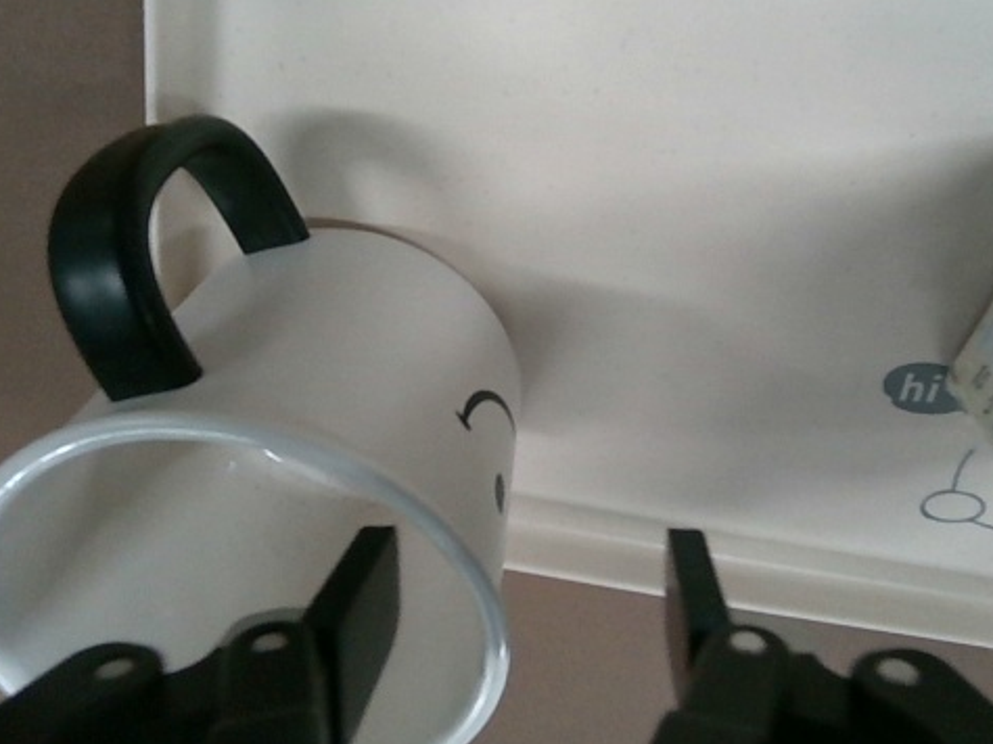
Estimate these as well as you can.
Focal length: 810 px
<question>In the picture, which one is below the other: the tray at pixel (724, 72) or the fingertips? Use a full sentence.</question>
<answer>In the picture, the fingertips are below the tray at pixel (724, 72).</answer>
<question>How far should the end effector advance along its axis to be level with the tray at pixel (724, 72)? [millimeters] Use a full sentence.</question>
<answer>The tray at pixel (724, 72) lies ahead of the gripper tips, along the gripper axis, by 24 mm.</answer>
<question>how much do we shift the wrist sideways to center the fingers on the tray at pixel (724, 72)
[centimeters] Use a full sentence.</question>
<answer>To line the gripper up with the tray at pixel (724, 72), it needs to move 4.2 cm to the right.</answer>
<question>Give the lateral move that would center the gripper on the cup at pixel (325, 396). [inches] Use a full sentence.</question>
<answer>Centering the tool tip on the cup at pixel (325, 396) calls for a sideways translation of 1.3 in to the left.</answer>
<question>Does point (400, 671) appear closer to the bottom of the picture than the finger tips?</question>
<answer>Yes.</answer>
